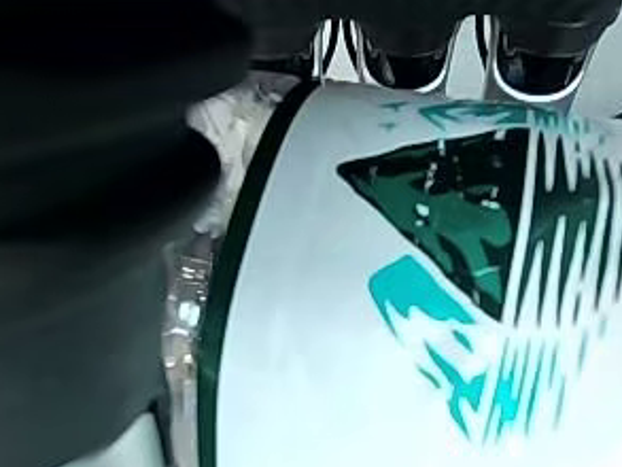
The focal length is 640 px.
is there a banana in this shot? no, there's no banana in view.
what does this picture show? it's a close-up of a pale, dark-edged surface printed with green and teal shapes, with something clear and shiny beside it and large dark blurry shapes on the left and along the top.
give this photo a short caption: close-up of a white surface with green and teal shapes
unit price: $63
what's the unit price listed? $63
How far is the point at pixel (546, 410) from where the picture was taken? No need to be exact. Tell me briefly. About 8 cm from the camera.
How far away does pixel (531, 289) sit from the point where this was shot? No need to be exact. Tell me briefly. 8 cm.
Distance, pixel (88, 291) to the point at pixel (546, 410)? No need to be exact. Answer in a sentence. The distance is about 5 cm.
